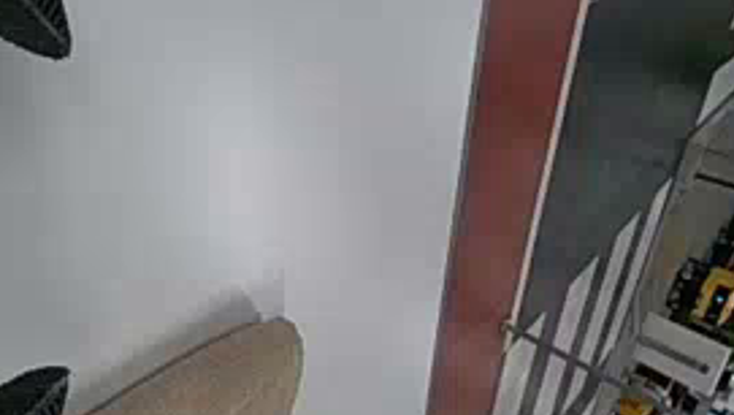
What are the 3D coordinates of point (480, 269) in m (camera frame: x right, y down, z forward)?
(0.554, 0.310, 2.991)

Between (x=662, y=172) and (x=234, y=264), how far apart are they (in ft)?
19.064

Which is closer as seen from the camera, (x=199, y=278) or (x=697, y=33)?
(x=199, y=278)

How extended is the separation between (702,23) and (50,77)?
5.341 meters

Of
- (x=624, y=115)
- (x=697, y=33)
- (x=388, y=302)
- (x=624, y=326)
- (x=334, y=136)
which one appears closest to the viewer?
(x=334, y=136)

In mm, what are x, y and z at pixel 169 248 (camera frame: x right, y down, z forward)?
(-102, 21, 293)

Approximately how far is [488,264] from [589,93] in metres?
1.089

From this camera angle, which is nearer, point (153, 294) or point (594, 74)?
point (153, 294)

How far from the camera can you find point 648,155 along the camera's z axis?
483.9cm

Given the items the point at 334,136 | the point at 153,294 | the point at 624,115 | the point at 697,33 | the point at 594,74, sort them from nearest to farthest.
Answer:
the point at 153,294 → the point at 334,136 → the point at 594,74 → the point at 624,115 → the point at 697,33

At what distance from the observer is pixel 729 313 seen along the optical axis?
337.55 inches

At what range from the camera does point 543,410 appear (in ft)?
17.022

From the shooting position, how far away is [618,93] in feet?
12.133

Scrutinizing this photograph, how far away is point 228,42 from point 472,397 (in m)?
3.652

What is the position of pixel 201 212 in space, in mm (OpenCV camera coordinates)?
(-88, 3, 303)

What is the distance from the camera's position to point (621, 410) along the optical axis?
805.1cm

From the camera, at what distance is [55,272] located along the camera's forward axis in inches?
9.71

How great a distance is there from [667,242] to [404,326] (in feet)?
22.792

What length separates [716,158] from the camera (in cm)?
683.6

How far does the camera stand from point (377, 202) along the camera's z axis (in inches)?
17.11

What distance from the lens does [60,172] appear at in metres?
0.232

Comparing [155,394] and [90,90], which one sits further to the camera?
[155,394]

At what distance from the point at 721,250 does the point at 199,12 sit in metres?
10.717
